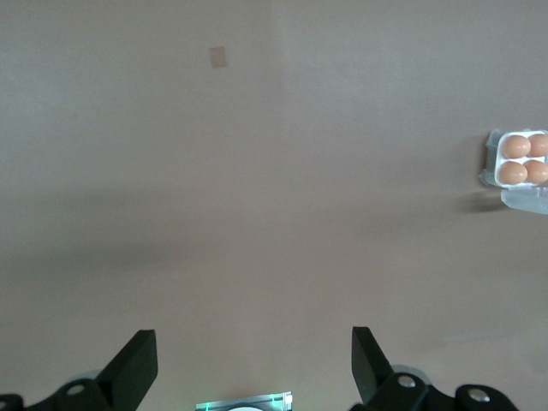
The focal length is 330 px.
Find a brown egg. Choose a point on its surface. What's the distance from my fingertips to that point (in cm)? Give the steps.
Where the fingertips would meet: at (255, 334), depth ≈ 16.4 cm
Brown egg: at (512, 173), depth ≈ 57.3 cm
Forward = object depth - fingertip depth = 57.3 - 16.4 = 40.9 cm
Right of the fingertips ≈ 42.1 cm
Down from the fingertips ≈ -12.5 cm
Distance = √(forward² + right² + down²) = √(40.9² + 42.1² + (-12.5)²) = 60.0 cm
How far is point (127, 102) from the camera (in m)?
0.508
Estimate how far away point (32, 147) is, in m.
0.505
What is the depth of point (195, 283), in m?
0.592
